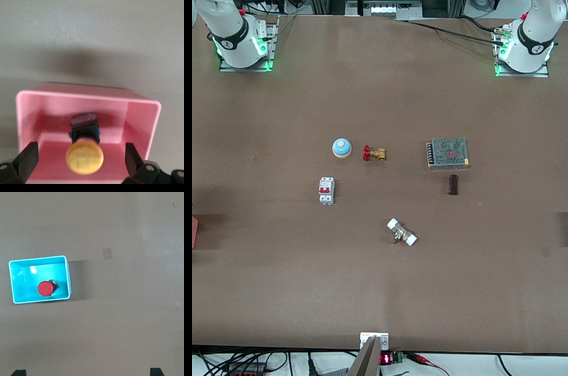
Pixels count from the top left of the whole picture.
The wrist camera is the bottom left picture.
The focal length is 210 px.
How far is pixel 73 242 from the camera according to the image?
59.2 centimetres

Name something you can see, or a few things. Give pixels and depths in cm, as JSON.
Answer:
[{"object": "box", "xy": [25, 284], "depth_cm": 59.6}]

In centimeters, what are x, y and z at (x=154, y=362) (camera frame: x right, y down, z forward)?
(18.1, 22.6, 58.1)

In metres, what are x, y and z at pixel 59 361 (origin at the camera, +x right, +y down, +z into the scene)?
(-0.094, 0.224, 0.597)

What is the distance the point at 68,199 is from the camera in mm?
591

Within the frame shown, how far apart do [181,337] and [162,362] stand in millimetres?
90

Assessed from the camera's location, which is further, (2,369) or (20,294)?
(2,369)

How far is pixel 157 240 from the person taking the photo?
0.578 meters

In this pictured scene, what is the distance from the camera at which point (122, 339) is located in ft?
1.923

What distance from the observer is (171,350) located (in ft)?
1.896

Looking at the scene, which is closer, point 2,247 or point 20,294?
point 20,294

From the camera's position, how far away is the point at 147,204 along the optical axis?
0.578 meters

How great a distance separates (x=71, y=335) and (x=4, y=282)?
0.244 m

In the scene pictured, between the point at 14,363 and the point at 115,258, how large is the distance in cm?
42.2

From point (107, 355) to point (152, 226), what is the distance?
38.7cm

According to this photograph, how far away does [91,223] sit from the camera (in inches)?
23.17

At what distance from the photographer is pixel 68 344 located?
59.5 centimetres
